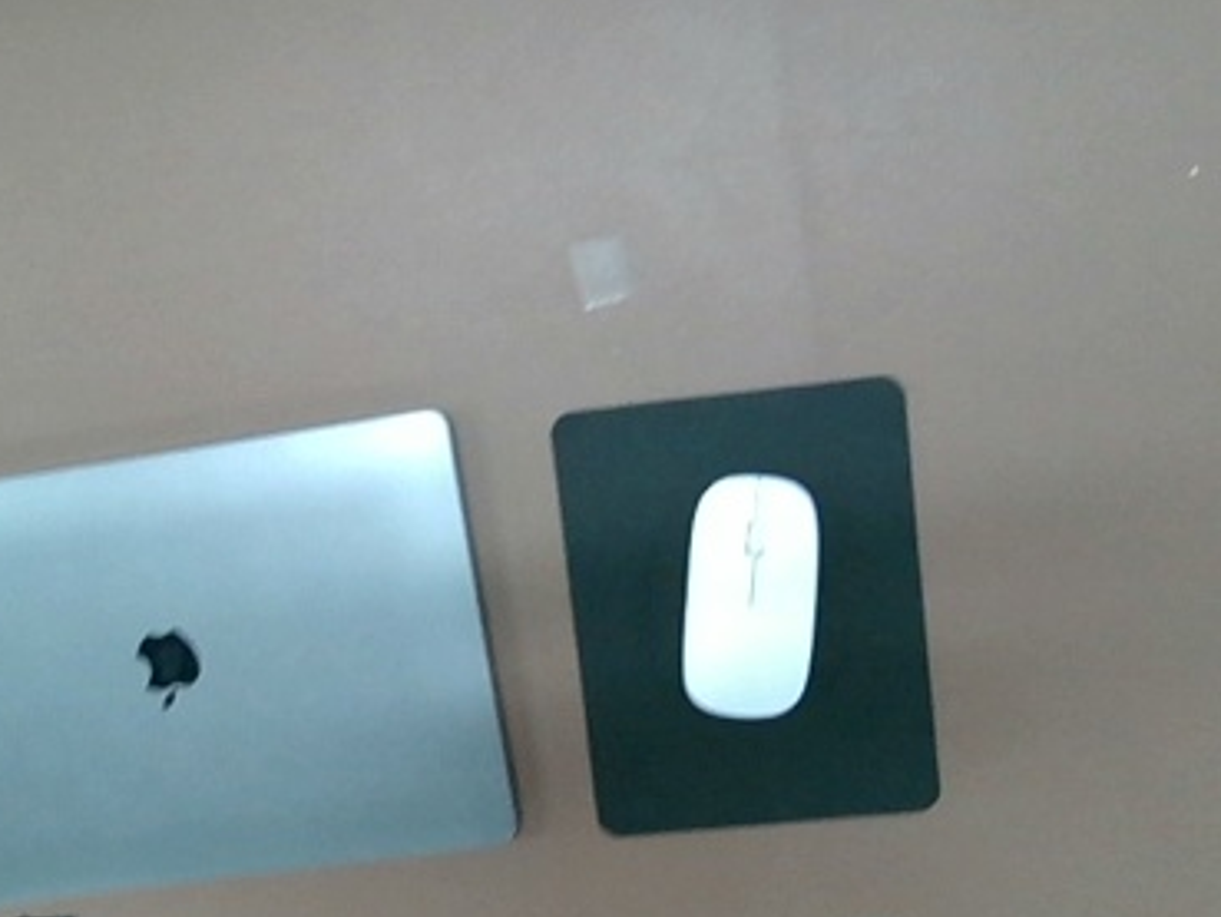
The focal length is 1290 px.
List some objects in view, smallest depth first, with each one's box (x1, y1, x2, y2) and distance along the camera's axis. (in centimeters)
1. white computer mouse: [682, 473, 821, 722]; 57.6 cm
2. black mouse pad: [553, 377, 940, 834]; 60.4 cm

